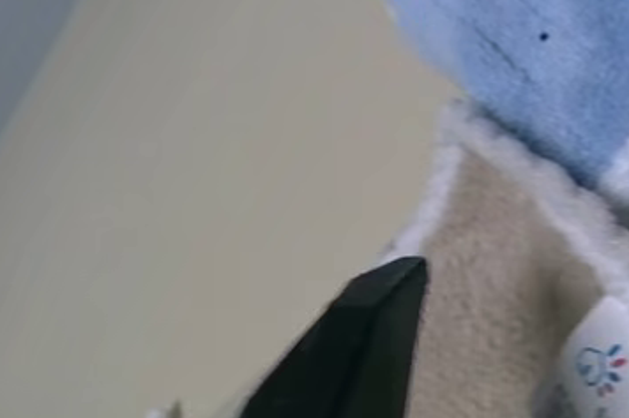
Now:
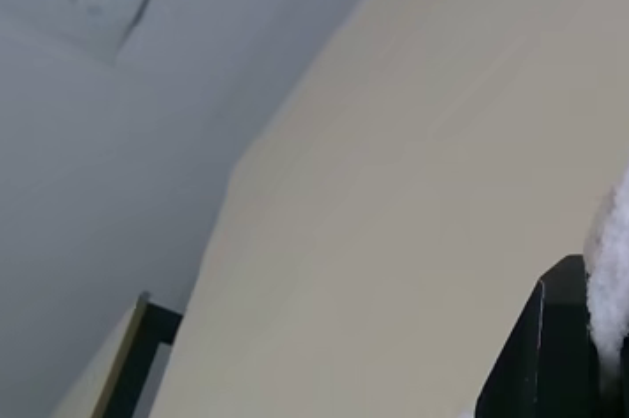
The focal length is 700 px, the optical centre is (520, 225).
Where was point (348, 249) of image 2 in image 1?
[66, 253]
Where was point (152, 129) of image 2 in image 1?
out of view
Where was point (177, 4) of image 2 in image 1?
out of view
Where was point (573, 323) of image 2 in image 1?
on the gripper
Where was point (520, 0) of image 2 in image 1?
out of view
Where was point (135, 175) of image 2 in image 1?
out of view
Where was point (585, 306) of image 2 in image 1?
on the gripper
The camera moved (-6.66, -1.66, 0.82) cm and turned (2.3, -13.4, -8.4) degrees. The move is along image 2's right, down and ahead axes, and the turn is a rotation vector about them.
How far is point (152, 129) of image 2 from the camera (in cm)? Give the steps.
Match in image 1: out of view, so can't triangulate
Depth by eye ≈ 144.8 cm
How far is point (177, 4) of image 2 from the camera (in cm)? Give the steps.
Match in image 1: out of view, so can't triangulate
Depth by eye ≈ 127.4 cm
